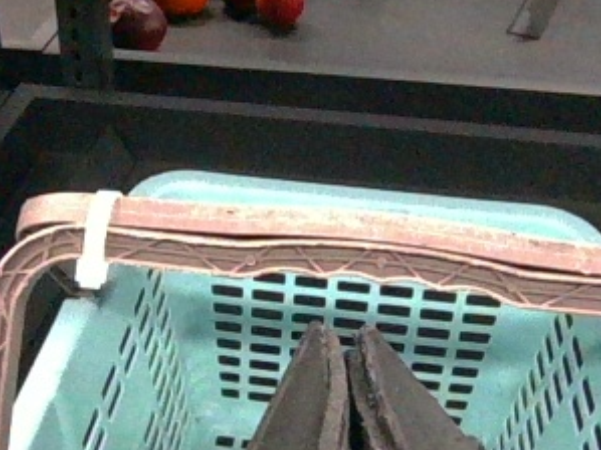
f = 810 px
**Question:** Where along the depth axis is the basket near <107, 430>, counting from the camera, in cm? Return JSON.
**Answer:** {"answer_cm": 39.6}

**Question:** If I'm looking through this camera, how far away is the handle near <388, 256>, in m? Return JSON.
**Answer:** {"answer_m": 0.277}

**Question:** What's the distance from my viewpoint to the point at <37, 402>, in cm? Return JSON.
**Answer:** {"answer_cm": 33.2}

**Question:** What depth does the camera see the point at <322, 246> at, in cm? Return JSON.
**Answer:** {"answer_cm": 27.6}

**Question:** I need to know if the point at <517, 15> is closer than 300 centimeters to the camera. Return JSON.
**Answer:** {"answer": true}

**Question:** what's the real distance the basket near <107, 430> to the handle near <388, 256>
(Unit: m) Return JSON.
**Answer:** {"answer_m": 0.195}

